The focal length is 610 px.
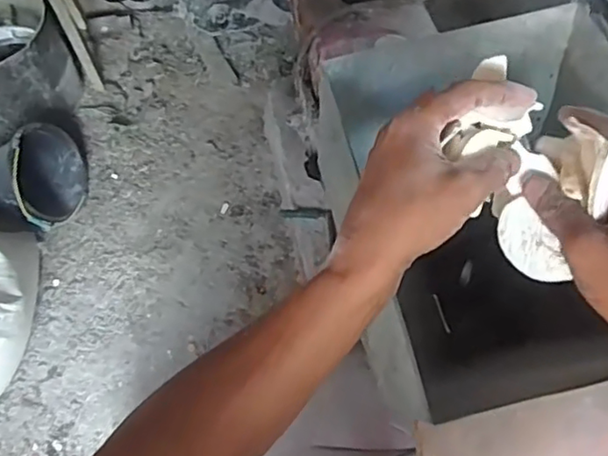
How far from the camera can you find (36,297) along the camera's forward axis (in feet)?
5.537

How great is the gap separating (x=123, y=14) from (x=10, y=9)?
345 millimetres

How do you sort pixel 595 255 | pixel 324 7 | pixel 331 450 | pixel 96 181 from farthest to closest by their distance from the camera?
pixel 96 181 > pixel 324 7 > pixel 331 450 > pixel 595 255

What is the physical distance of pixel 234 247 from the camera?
1.766 meters

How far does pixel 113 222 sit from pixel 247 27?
2.654ft

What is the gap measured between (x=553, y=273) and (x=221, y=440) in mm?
230

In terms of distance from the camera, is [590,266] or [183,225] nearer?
[590,266]

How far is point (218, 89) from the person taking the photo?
78.75 inches

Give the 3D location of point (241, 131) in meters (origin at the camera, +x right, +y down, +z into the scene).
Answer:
(-0.195, -0.308, 1.917)

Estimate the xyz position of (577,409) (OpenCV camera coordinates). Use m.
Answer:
(0.233, 0.154, 0.531)

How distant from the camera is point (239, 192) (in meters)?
1.814

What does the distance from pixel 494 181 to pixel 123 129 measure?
178.3 cm

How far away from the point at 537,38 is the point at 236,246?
134.3 centimetres

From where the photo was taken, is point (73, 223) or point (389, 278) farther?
point (73, 223)

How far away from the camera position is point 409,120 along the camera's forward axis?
35.4 cm

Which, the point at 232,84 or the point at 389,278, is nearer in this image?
the point at 389,278

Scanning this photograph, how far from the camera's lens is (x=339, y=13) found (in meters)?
1.140

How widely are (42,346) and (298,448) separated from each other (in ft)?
3.319

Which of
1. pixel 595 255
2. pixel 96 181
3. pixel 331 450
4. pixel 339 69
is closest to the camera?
pixel 595 255

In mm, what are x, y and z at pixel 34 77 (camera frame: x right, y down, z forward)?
(-796, -447, 1793)

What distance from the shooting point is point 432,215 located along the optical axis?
342 mm

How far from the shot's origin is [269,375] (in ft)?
1.145

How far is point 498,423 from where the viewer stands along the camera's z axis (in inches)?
20.80
